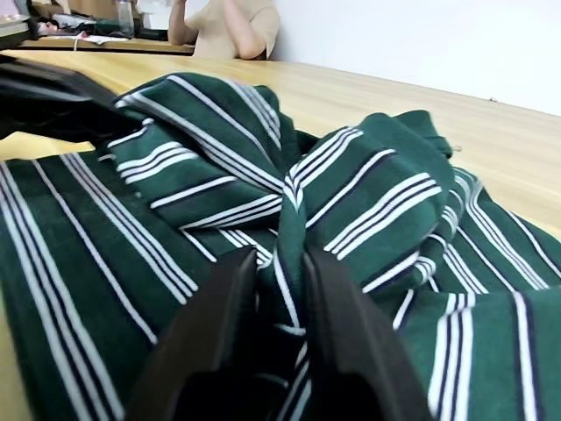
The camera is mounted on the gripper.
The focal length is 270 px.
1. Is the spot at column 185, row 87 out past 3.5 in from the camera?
yes
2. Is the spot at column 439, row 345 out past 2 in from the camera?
yes
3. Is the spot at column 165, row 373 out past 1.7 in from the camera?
yes
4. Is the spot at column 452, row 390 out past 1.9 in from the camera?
yes
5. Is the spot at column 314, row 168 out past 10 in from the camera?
no
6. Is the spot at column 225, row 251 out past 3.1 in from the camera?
yes
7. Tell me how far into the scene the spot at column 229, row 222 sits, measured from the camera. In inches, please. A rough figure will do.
roughly 5 in
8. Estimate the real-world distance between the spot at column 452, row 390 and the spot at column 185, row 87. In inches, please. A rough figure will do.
roughly 7 in
